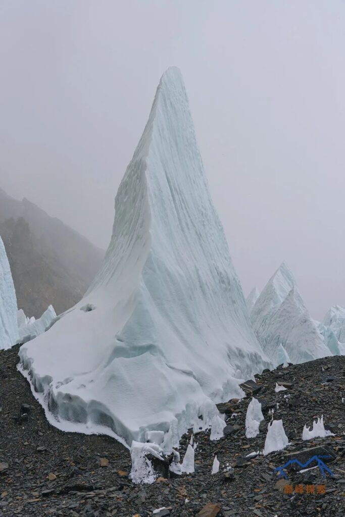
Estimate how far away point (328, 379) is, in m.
9.898
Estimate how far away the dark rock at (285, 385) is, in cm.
970.3
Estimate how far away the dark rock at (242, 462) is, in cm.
620.7
